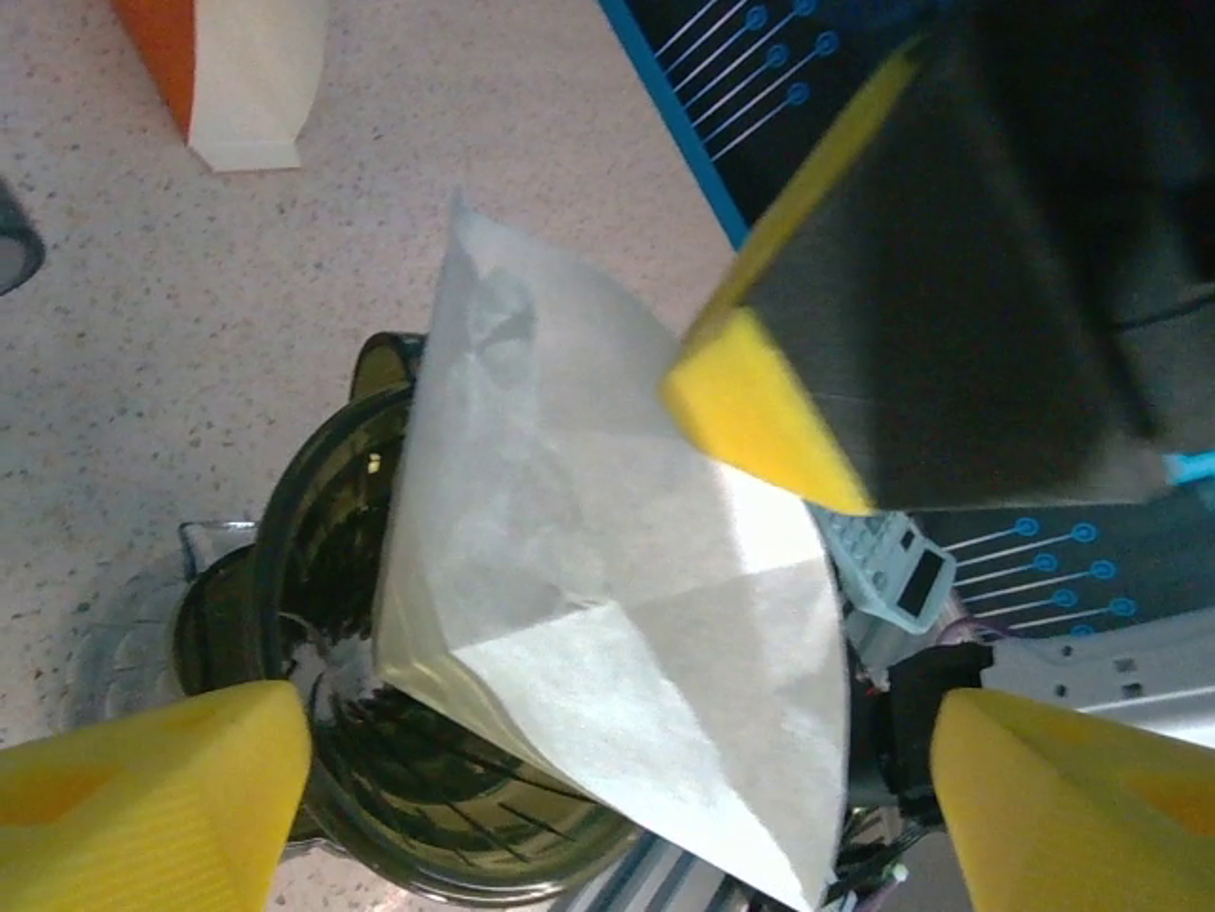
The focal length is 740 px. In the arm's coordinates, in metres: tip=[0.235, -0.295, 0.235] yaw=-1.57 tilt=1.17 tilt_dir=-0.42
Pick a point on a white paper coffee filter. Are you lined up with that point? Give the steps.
White paper coffee filter: pixel (608, 608)
Going straight down, the gripper lands at: (145, 813)
Error right in the picture ≈ 0.013 m
Error up in the picture ≈ 0.023 m
Picture right, in the arm's axes = (cos(yaw), sin(yaw)) = (cos(-1.57), sin(-1.57)) = (0.001, -1.000)
Picture up, in the arm's axes = (-sin(yaw), cos(yaw)) = (1.000, 0.001)
Move = error right · picture right + error up · picture up = 0.013 · (0.001, -1.000) + 0.023 · (1.000, 0.001) = (0.023, -0.013) m
Goal = tip + move = (0.235, -0.295) + (0.023, -0.013) = (0.258, -0.308) m
Distance to move = √(0.023² + (-0.013)²) = 0.026 m
Lined up (within 0.02 m)? 0.026 ≥ 0.02, so no
